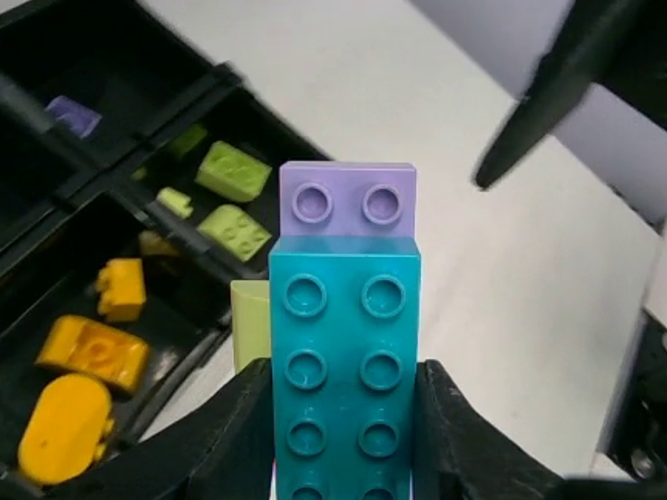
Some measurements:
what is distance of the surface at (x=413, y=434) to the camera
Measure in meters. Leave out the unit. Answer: 0.125
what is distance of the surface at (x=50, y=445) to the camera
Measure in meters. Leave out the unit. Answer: 0.334
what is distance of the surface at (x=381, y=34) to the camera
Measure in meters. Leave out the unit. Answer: 0.695
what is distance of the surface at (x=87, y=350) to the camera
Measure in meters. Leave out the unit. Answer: 0.377
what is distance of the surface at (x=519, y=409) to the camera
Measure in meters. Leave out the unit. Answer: 0.530
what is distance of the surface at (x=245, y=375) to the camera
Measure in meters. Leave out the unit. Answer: 0.131
